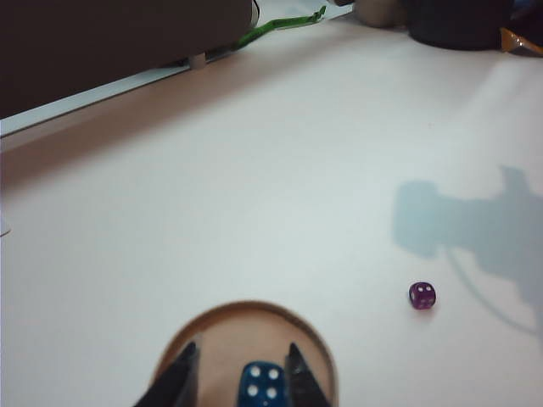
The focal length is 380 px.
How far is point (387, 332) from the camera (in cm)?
22.2
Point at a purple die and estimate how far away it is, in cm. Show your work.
Position in the image: (421, 292)
Endpoints: (422, 282), (422, 309)
Apparent size = 309 - 282 = 27 px
True size ≈ 1.5 cm
Distance = focal length × true size / apparent size = 380 × 1.5 / 27 = 21.1 cm
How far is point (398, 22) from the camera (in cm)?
66.6
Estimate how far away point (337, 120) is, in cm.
41.8
